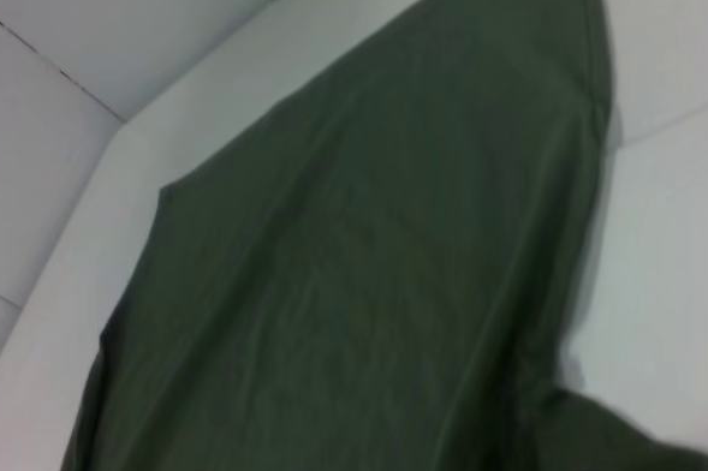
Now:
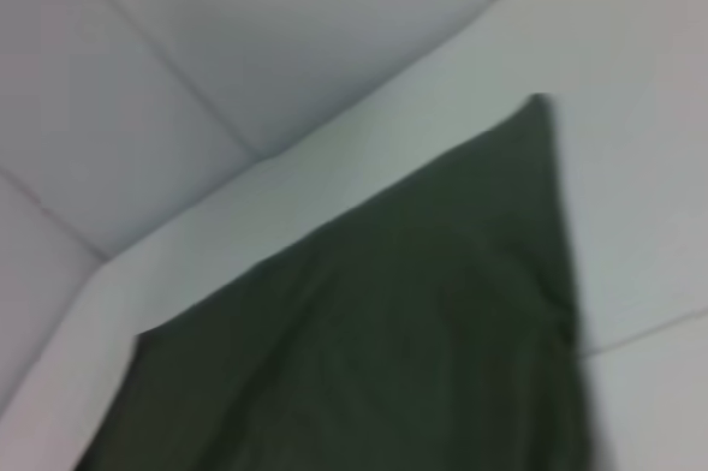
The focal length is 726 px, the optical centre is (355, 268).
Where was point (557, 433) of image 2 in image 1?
[583, 228]
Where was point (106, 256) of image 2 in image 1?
[123, 119]
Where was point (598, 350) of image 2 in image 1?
[627, 143]
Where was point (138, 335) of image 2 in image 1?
[164, 188]
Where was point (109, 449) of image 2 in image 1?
[144, 296]
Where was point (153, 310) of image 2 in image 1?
[174, 165]
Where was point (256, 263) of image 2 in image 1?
[272, 106]
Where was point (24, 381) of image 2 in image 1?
[58, 245]
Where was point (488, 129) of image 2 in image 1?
out of view
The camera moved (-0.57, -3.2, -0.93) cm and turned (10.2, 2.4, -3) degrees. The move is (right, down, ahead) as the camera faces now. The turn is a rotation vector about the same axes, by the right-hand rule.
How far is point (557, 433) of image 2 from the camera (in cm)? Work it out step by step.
In image 1: (583, 228)
Lens distortion: small
Without the rotation = (583, 228) rotated by (-10.2, -2.4, 3) degrees = (550, 369)
Shift in y = 369 - 433 = -64 px
Pixels from centre = 369 - 268 = 101 px
Depth = (focal length × move down - pixels from centre × move ahead) / shift = (726 × (-3.2) - 101 × (-0.93)) / (-64) = (-2323.2 - (-93.93)) / (-64) = -2229.27 / (-64) = 34.8 cm
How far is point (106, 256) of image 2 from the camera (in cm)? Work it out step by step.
In image 1: (123, 119)
Lens distortion: small
Without the rotation = (123, 119) rotated by (-10.2, -2.4, 3) degrees = (99, 237)
Shift in y = 237 - 256 = -19 px
Pixels from centre = 237 - 268 = -31 px
Depth = (focal length × move down - pixels from centre × move ahead) / shift = (726 × (-3.2) - (-31) × (-0.93)) / (-19) = (-2323.2 - 28.83) / (-19) = -2352.03 / (-19) = 123.8 cm
